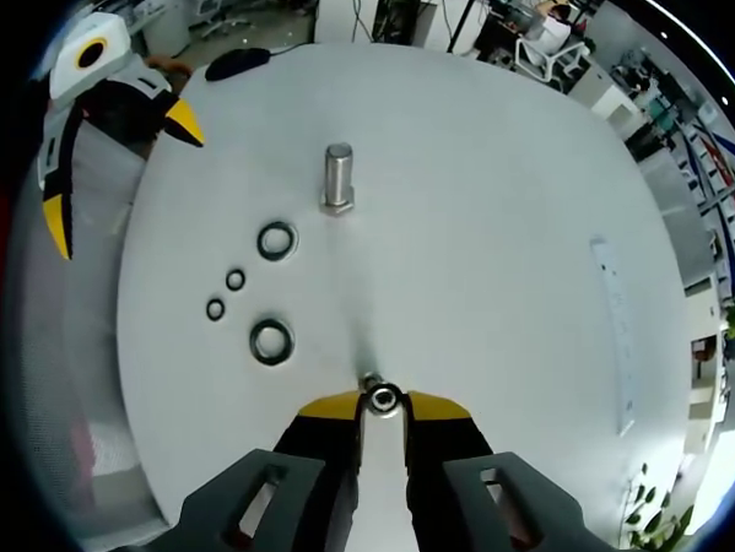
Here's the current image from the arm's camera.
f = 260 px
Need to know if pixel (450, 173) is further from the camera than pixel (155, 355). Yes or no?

Yes

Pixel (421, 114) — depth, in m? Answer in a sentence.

The estimated depth of pixel (421, 114) from the camera is 0.276m.

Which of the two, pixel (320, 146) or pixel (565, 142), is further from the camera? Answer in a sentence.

Between pixel (565, 142) and pixel (320, 146), the one that lies farther from the camera is pixel (565, 142).

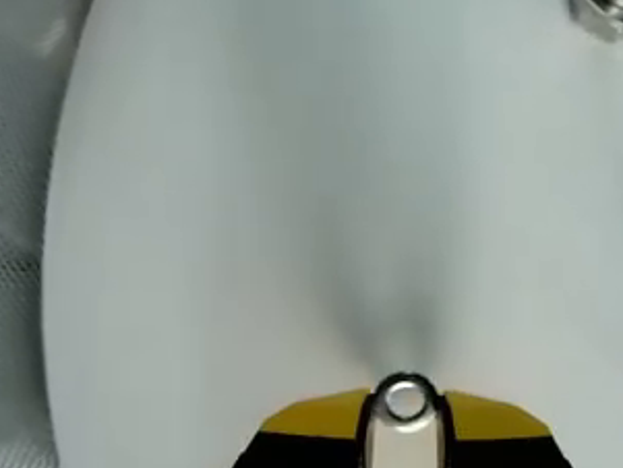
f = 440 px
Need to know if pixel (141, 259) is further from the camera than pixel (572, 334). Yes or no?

Yes

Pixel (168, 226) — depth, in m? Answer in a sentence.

The estimated depth of pixel (168, 226) from the camera is 0.151m.

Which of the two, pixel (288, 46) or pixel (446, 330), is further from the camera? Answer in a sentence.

Between pixel (446, 330) and pixel (288, 46), the one that lies farther from the camera is pixel (288, 46).

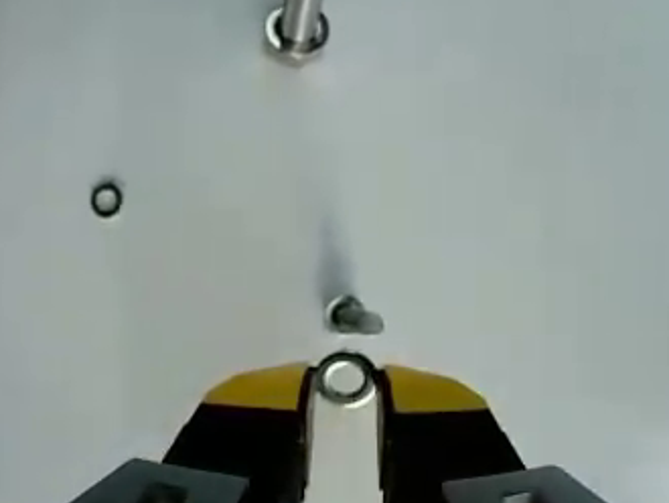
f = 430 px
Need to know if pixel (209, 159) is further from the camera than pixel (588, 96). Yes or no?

No

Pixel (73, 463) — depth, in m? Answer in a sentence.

The estimated depth of pixel (73, 463) from the camera is 0.182m.

